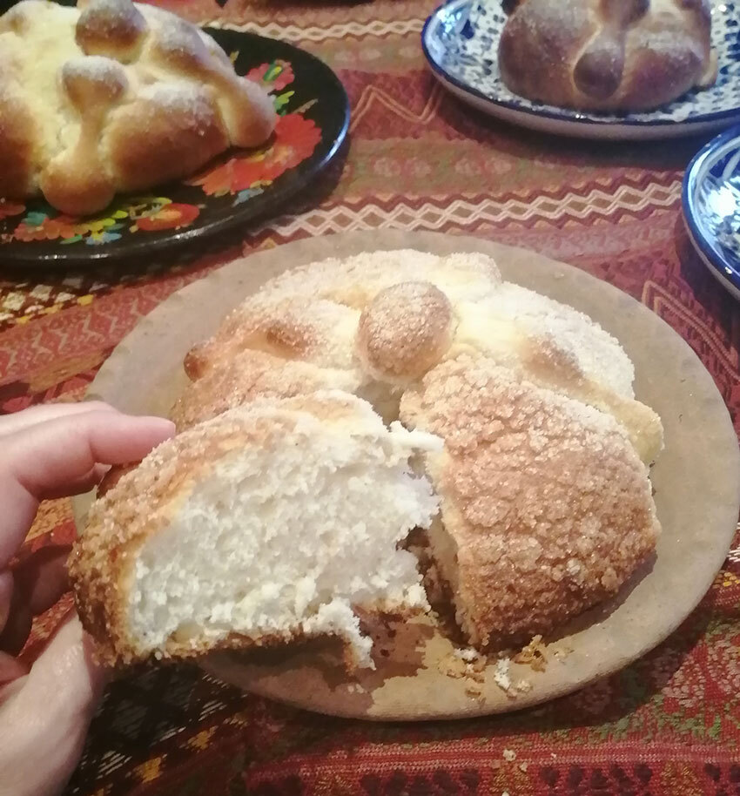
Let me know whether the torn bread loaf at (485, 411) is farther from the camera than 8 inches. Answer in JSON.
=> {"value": true}
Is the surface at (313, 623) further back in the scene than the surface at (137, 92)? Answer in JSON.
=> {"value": false}
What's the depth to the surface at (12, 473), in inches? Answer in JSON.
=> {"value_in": 12.6}
